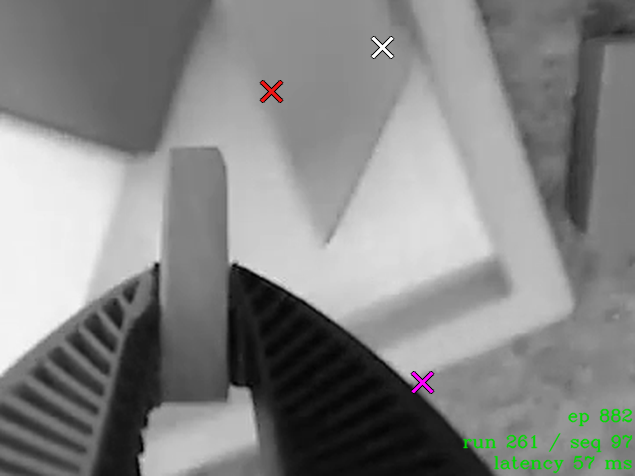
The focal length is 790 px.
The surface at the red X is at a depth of 116 mm.
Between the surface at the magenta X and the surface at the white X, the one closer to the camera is the surface at the white X.
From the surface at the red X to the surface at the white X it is 17 mm.
